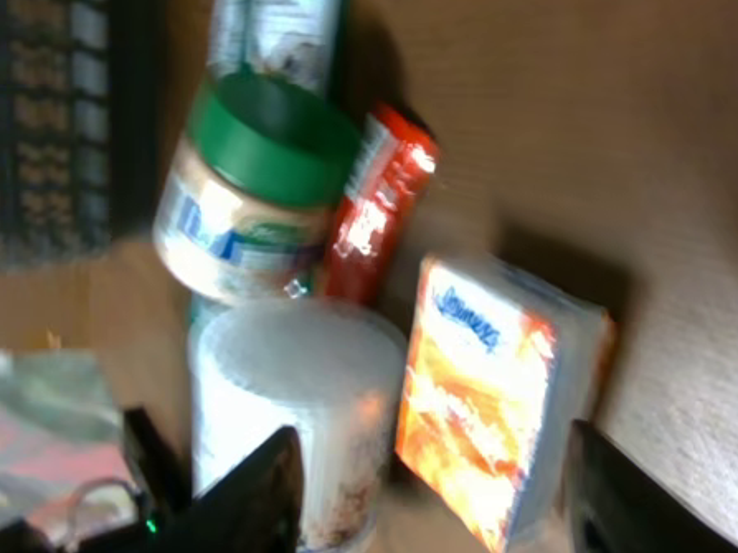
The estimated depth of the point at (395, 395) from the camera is 19.7 centimetres.
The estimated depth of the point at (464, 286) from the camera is 14.8 centimetres.
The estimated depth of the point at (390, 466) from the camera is 23.6 centimetres.
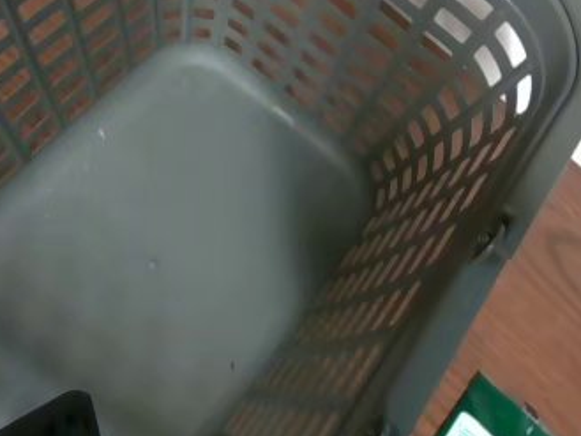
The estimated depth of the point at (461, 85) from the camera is 34.9 centimetres.
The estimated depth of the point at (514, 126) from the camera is 28.1 centimetres.
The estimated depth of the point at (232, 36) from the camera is 50.9 centimetres.
